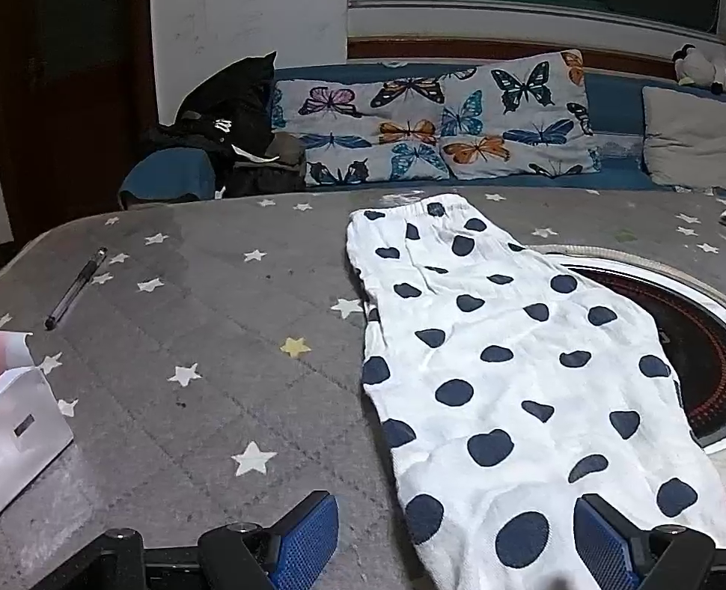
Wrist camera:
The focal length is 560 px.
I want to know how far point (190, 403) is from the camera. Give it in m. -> 0.328
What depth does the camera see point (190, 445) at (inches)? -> 11.6
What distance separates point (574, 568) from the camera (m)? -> 0.161
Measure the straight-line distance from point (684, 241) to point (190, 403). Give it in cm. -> 49.6
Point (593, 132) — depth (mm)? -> 2001
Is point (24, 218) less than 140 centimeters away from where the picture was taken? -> nope
